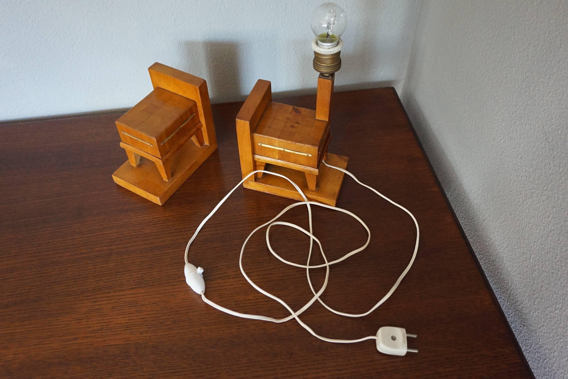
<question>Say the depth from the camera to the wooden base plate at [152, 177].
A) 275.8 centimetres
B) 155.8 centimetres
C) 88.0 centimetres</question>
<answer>C) 88.0 centimetres</answer>
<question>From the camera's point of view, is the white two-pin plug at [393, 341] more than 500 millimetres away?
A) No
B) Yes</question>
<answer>B) Yes</answer>
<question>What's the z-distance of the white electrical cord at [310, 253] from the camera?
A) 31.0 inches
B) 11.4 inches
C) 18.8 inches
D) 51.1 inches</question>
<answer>A) 31.0 inches</answer>
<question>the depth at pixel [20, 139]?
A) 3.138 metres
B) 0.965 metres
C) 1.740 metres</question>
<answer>B) 0.965 metres</answer>
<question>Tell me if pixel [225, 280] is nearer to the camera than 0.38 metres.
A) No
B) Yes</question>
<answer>A) No</answer>
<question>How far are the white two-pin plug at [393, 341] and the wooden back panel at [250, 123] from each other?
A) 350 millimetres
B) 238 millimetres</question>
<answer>A) 350 millimetres</answer>
